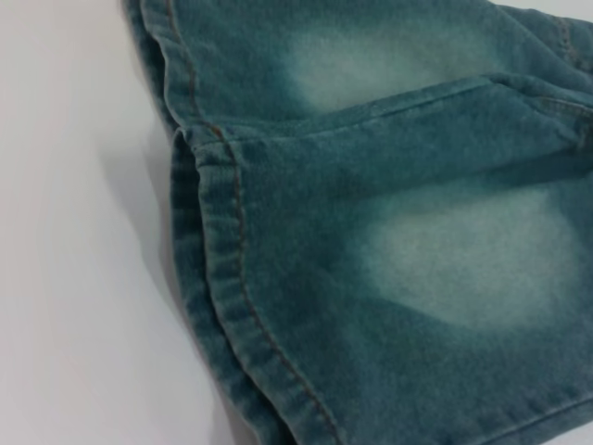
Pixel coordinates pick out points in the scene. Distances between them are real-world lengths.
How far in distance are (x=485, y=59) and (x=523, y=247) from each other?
0.142 m

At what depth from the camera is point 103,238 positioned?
0.220 metres

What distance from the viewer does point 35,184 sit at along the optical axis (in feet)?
0.713

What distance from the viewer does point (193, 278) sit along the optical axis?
0.225 meters

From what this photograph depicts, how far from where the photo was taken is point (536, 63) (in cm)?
41.9

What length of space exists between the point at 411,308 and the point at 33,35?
213 mm

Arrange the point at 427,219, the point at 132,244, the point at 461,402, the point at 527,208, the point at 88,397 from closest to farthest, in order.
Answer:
the point at 88,397
the point at 132,244
the point at 461,402
the point at 427,219
the point at 527,208

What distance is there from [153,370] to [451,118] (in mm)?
214

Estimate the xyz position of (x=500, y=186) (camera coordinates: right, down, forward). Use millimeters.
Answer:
(127, -24, 344)

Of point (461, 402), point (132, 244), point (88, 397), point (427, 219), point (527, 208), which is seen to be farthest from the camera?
point (527, 208)

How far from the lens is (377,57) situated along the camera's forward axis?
14.22 inches

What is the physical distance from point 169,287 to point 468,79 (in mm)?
218

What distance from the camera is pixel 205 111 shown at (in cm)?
26.9

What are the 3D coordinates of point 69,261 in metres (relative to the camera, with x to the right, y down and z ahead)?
(-0.081, 0.013, 0.209)

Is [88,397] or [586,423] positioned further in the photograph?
[586,423]

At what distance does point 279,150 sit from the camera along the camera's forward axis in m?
0.247

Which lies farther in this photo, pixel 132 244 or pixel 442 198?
pixel 442 198

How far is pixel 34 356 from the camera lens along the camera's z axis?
189mm

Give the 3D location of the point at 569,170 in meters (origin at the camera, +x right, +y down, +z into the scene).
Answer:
(0.191, -0.038, 0.391)

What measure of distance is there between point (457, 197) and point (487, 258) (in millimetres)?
38

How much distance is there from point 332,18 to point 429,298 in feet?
0.603

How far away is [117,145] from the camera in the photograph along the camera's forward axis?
24.3 cm

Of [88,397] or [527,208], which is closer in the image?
[88,397]
